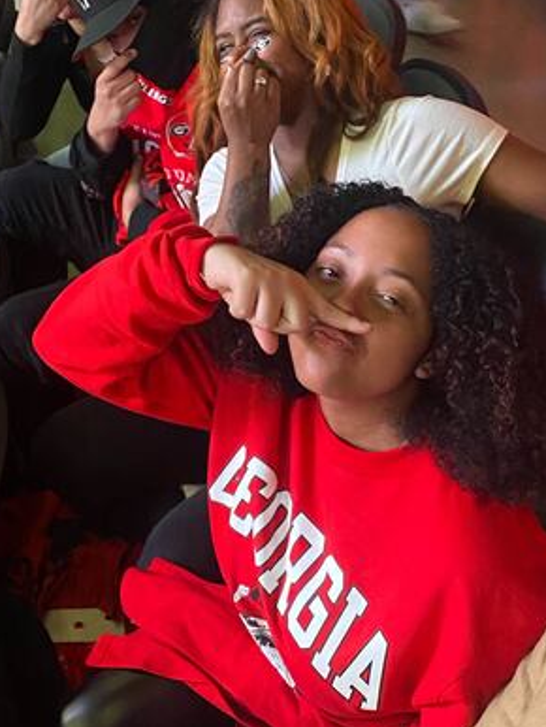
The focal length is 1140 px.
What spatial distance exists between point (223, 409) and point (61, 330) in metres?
0.24

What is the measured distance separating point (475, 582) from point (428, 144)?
26.9 inches

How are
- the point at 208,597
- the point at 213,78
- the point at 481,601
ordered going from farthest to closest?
the point at 213,78 → the point at 208,597 → the point at 481,601

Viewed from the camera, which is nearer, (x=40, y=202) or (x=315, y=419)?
(x=315, y=419)

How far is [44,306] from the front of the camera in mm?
1921

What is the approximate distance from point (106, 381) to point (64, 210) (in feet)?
3.06

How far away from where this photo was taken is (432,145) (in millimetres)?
1603

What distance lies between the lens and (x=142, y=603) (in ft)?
4.76

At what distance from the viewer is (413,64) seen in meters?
1.95

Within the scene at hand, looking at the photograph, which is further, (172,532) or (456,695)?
(172,532)

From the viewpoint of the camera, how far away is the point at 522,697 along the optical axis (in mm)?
1079

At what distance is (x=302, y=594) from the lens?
1.29 meters

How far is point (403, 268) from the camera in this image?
1.21m

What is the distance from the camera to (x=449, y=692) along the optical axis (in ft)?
3.86

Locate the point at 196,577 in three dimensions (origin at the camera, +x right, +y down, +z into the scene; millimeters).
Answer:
(-98, 269, 1482)

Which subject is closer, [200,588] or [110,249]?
[200,588]

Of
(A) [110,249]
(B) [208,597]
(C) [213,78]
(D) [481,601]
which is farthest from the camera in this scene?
(A) [110,249]

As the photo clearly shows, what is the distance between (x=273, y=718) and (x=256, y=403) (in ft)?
1.17

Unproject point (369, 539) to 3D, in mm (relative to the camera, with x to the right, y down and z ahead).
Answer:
(101, 184, 1238)

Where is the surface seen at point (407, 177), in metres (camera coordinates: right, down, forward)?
(0.19, -0.26, 1.60)

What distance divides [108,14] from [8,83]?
59 centimetres

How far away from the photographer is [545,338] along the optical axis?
1.28 m

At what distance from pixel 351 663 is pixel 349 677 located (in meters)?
0.02
